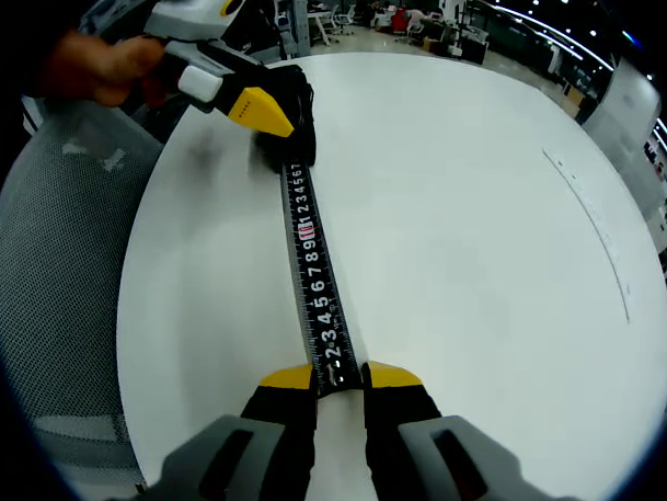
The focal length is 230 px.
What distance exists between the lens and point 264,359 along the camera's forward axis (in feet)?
0.424

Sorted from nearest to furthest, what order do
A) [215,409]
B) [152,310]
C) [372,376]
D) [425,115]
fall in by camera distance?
[372,376]
[215,409]
[152,310]
[425,115]

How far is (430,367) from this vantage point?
4.76 inches

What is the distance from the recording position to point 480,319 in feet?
0.432

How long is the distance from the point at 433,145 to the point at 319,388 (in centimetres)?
24.7

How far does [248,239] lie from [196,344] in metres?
0.089

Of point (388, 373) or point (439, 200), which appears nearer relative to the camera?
point (388, 373)

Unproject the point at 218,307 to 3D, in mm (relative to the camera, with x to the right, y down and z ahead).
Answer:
(-81, 40, 146)

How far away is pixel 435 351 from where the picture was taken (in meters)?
0.125

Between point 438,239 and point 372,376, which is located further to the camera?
point 438,239

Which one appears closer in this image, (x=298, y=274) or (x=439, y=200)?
(x=298, y=274)

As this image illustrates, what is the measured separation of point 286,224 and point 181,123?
1.102ft

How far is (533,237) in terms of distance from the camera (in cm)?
15.9

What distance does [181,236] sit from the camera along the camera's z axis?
17.7cm

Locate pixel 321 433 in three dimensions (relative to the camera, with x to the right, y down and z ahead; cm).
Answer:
(-0.8, 10.8, 10.5)

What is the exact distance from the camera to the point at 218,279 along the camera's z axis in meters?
0.156

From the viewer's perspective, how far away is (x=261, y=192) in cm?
19.3

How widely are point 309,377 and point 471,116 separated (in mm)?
375

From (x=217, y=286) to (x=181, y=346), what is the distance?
5.5cm

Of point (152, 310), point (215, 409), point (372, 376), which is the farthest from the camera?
point (152, 310)

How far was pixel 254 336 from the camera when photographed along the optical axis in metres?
0.136

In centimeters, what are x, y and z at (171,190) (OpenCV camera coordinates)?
(-18.4, -6.9, 21.0)

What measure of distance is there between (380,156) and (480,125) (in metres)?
0.190
